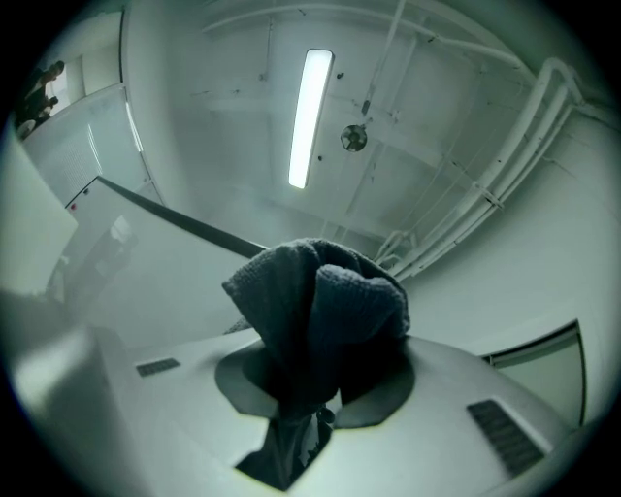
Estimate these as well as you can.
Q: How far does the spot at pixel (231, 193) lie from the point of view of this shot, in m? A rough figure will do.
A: around 2.90 metres
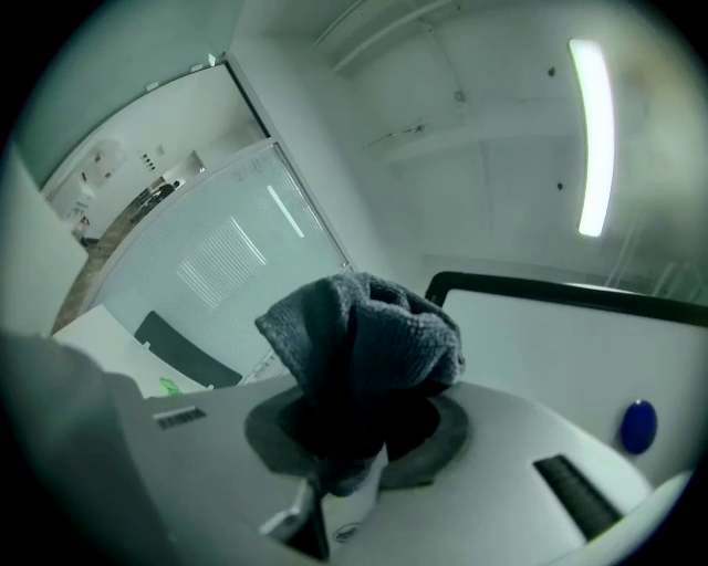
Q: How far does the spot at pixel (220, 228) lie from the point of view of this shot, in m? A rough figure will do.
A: around 0.92 metres
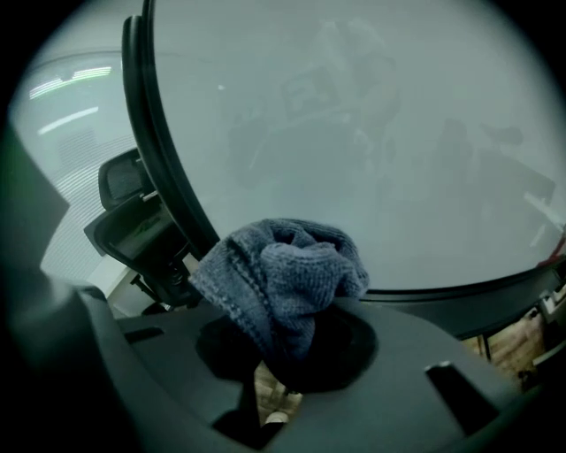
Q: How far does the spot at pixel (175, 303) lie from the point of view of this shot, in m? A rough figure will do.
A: around 0.60 metres
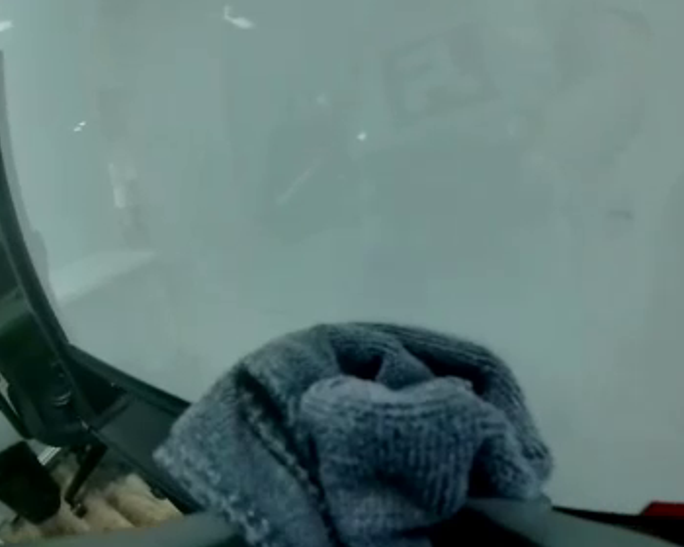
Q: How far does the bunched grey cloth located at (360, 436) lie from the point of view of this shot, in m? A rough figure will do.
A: around 0.05 metres
